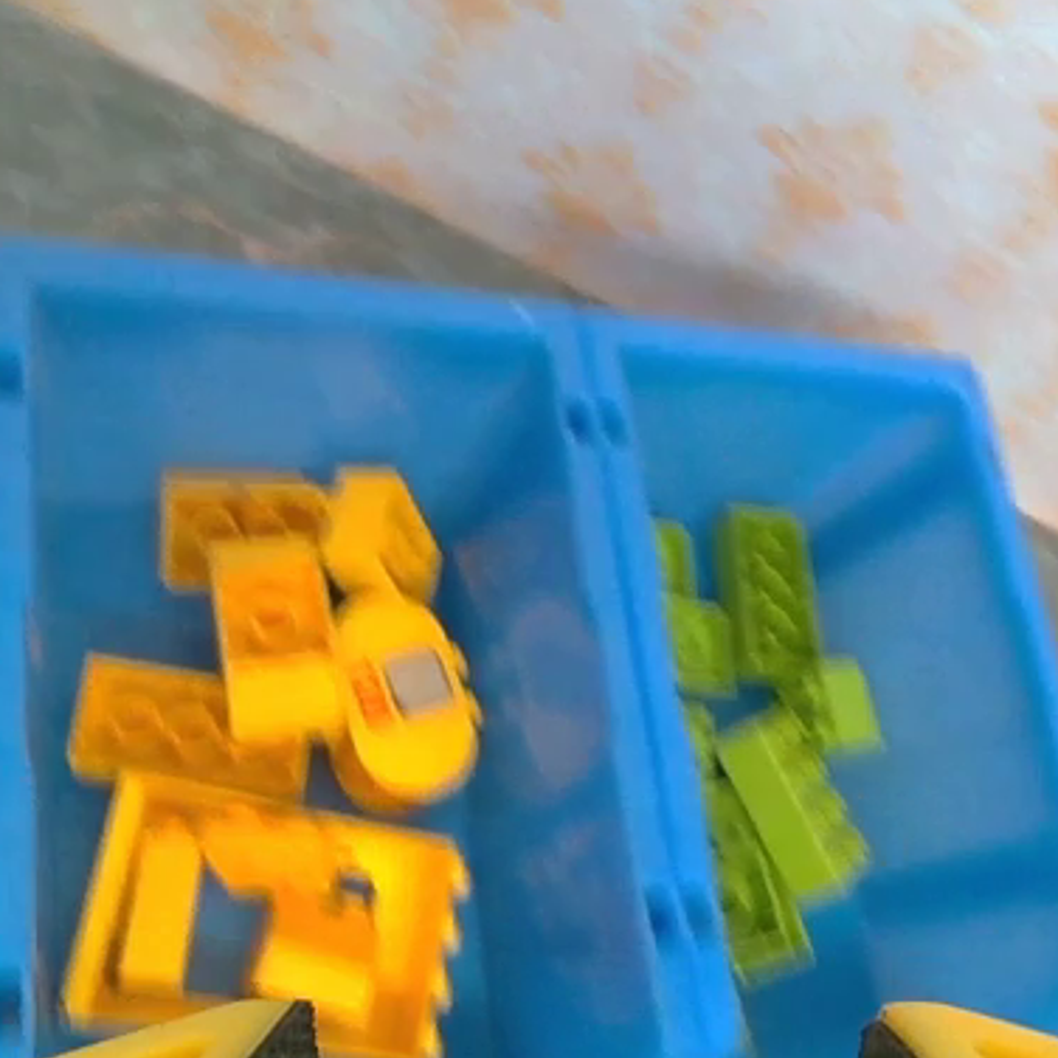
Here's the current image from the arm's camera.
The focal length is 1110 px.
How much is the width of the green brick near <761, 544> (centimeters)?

3.7 cm

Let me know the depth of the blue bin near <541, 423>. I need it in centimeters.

31.1 cm

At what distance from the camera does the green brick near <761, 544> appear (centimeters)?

42.9 cm

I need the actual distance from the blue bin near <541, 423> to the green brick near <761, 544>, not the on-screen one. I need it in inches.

5.7 in

